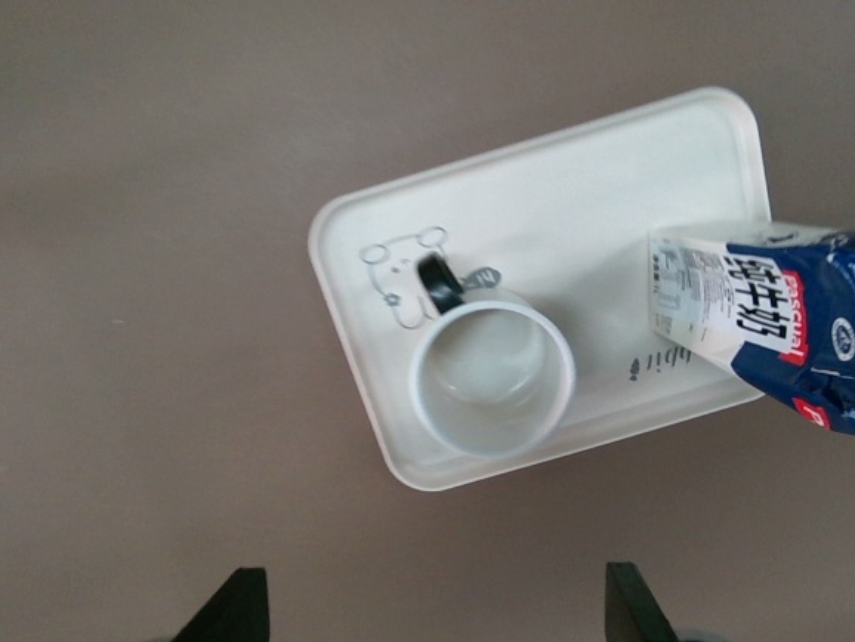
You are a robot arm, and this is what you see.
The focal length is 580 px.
(1) From the wrist cam's point of view, where is the cup relative to the gripper's aim, horizontally and vertically in millimeters?
Solution: To aim the arm at the cup, jog it 22 mm right and 29 mm up.
(2) From the wrist cam's point of view, where is the tray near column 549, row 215 relative to the gripper's aim, horizontally and vertically in millimeters?
Solution: To aim the arm at the tray, jog it 60 mm right and 142 mm up.
(3) Would a 500 mm advance of the TCP along its approach vector fall short of the cup?
Solution: No.
